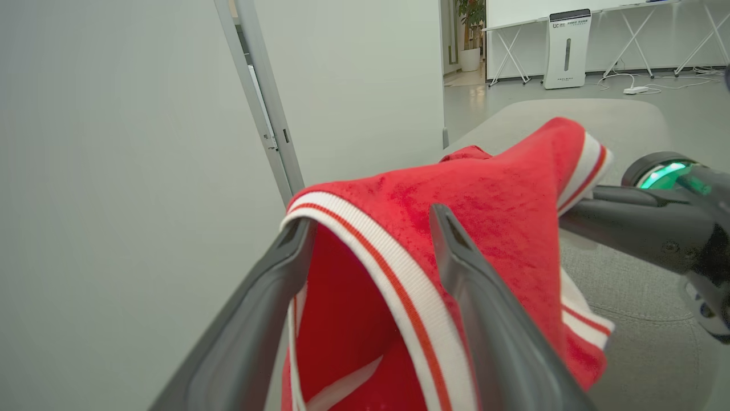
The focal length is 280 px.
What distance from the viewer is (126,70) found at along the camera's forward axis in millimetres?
449

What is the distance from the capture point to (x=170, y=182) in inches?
20.74

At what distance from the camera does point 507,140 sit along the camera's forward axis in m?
0.730

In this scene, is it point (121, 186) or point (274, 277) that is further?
point (121, 186)

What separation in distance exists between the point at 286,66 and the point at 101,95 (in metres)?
0.382

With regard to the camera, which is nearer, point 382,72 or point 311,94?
point 311,94

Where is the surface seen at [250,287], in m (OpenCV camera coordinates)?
(-0.029, 0.023, 0.070)

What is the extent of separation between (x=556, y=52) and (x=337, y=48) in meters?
3.010

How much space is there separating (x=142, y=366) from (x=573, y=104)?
1429 millimetres

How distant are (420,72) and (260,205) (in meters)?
0.889

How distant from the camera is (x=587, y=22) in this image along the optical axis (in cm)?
255.1

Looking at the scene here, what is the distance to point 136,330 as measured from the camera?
0.510 m

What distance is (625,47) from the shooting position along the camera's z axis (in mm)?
2724

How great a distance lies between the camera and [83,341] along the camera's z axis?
0.446 meters

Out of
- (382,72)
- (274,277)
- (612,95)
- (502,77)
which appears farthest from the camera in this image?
(502,77)

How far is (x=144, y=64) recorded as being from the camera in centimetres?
46.6

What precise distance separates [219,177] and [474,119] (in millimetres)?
2505

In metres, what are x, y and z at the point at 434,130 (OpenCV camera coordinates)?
(0.338, -0.325, 1.373)

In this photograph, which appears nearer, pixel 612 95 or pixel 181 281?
pixel 181 281

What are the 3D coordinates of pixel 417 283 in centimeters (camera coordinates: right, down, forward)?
(1.7, 2.9, 9.4)

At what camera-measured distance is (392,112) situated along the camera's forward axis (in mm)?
1073

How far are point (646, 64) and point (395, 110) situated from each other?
3350 millimetres

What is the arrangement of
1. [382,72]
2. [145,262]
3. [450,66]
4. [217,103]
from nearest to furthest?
1. [145,262]
2. [217,103]
3. [382,72]
4. [450,66]
